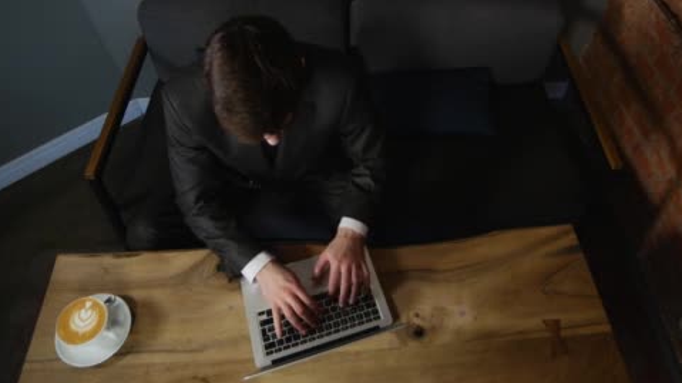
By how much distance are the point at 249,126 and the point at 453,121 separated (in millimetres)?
1101

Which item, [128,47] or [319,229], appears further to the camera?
[128,47]

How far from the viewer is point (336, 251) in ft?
3.85

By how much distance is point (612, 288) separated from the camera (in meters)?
1.90

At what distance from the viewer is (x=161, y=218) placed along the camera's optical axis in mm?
1658

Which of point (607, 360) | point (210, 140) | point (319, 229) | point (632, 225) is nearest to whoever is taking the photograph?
point (607, 360)

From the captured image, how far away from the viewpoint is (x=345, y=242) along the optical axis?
1196 mm

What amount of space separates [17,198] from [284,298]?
1835mm

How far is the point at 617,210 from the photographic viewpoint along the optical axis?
206cm

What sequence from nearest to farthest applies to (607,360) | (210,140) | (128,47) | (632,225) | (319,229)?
(607,360)
(210,140)
(319,229)
(632,225)
(128,47)

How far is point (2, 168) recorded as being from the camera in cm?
231

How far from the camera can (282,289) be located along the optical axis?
111 cm

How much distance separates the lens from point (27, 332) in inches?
75.4

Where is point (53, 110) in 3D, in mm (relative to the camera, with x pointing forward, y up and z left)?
(2330, 383, 1341)

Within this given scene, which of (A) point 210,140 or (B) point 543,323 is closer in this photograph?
(B) point 543,323

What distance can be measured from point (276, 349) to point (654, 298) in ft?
5.06

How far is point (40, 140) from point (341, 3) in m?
1.59

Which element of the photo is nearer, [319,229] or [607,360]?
[607,360]

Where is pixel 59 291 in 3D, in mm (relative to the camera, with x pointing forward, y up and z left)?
(1193, -234, 664)

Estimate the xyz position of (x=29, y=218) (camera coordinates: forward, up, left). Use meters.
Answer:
(2.25, -0.12, 1.39)

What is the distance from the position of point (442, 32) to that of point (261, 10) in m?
0.71

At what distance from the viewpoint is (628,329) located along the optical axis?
1804 millimetres

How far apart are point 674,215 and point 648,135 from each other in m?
0.33
